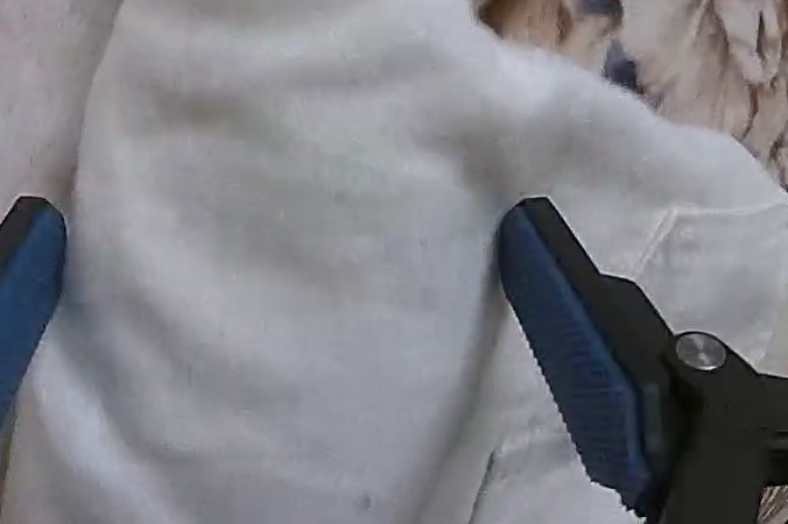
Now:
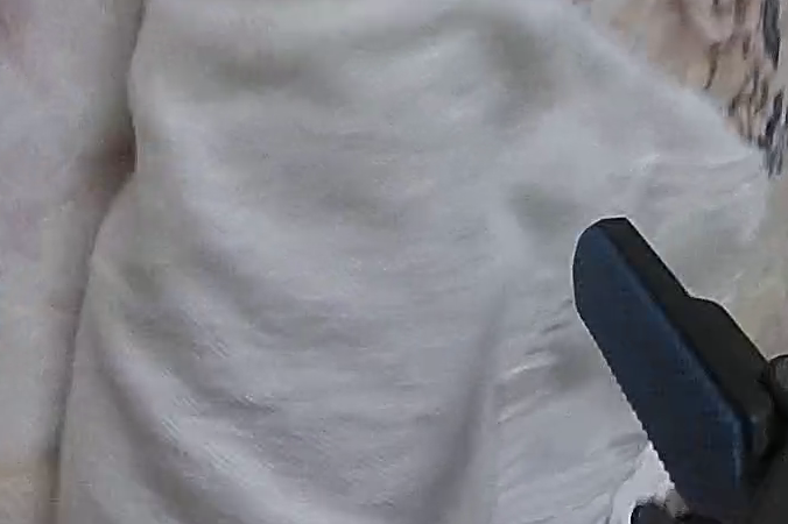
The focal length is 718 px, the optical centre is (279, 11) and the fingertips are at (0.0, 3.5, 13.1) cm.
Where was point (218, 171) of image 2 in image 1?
[154, 210]
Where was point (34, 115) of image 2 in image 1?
out of view
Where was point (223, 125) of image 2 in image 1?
[162, 161]
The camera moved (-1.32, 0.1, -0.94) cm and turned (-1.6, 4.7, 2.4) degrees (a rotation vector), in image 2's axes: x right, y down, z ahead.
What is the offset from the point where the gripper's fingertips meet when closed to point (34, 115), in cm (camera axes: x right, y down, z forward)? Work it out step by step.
Match in image 1: out of view, so can't triangulate
Depth ≈ 12.2 cm
Right of the camera ≈ -4.4 cm
Down from the camera ≈ 1.9 cm
From the fingertips = (right, down, depth) - fingertips = (-4.4, 1.9, 12.2) - (0.0, 3.5, 13.1) = (-4.4, -1.6, -0.9) cm
Is that point where the fingertips would close? maybe
